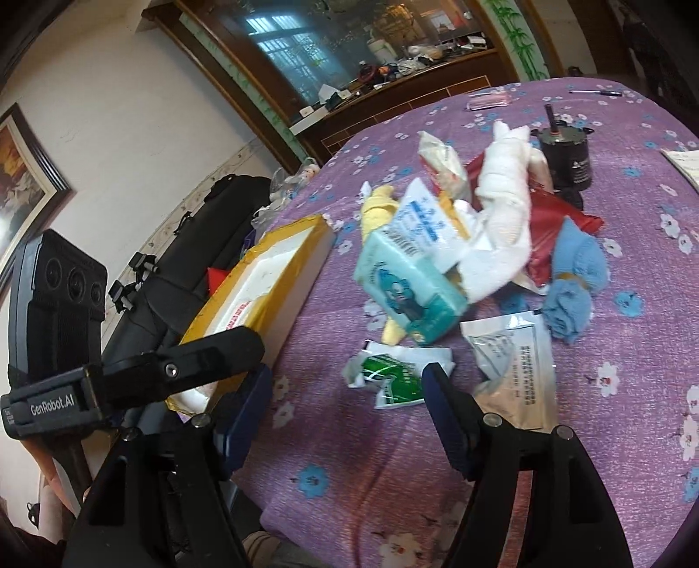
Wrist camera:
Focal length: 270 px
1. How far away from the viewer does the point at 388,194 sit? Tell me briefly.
Maybe 0.259 m.
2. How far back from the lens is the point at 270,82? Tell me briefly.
Around 1.165 m.
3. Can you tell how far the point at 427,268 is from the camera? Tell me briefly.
0.147 m from the camera.
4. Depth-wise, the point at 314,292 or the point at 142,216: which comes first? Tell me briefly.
The point at 314,292, by the look of it.
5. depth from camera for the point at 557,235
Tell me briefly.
The point at 557,235 sits about 0.147 m away.
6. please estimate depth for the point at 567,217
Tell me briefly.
Around 0.133 m.
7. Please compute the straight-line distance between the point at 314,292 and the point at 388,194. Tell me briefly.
Estimated: 0.135 m.
